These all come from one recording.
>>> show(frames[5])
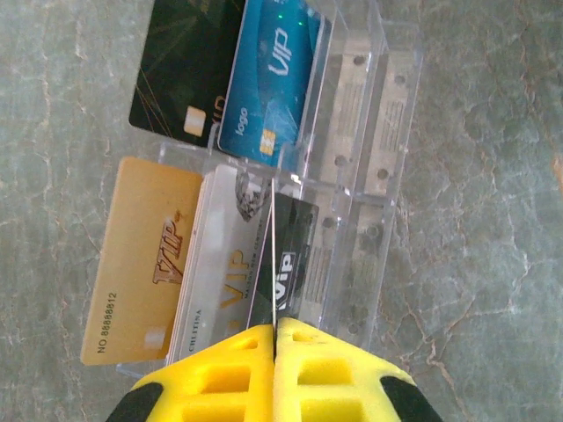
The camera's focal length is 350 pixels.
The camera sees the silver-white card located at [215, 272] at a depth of 5.9 in.
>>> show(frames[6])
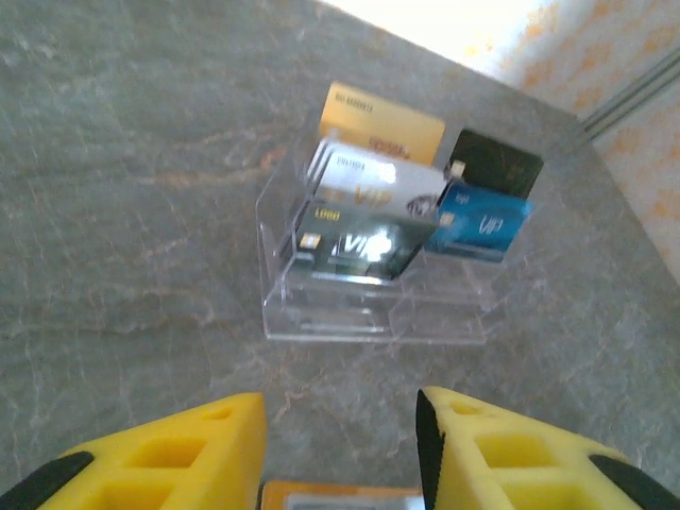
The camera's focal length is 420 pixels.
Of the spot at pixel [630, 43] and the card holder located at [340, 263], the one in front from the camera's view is the card holder located at [340, 263].
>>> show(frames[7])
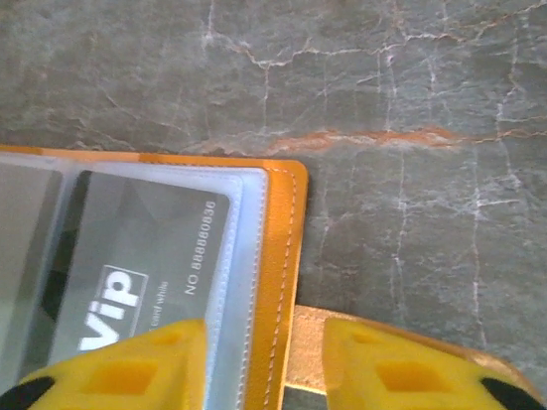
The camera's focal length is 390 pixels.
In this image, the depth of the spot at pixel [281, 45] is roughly 5.0 in.
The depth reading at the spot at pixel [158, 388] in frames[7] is 2.4 in.
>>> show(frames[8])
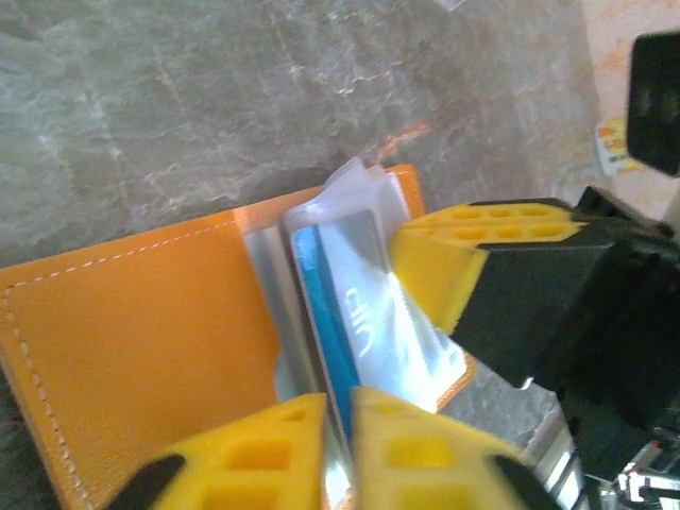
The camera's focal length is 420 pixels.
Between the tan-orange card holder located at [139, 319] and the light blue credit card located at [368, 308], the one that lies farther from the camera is the light blue credit card.
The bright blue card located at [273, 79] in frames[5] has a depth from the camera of 6.4 in.
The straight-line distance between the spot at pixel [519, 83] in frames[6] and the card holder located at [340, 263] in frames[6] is 23.5 in.
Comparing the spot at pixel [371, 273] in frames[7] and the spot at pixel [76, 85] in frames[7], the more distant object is the spot at pixel [76, 85] in frames[7].
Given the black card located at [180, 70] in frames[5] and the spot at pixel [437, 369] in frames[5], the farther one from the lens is the spot at pixel [437, 369] in frames[5].
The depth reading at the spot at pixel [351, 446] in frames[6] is 9.9 in.
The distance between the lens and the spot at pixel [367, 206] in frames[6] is 9.8 in.
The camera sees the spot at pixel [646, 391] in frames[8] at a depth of 4.7 in.
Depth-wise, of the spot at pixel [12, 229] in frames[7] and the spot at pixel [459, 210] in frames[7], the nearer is the spot at pixel [459, 210] in frames[7].
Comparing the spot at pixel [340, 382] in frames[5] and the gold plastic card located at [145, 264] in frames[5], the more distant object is the gold plastic card located at [145, 264] in frames[5].
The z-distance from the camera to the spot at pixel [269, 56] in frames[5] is 6.3 in.
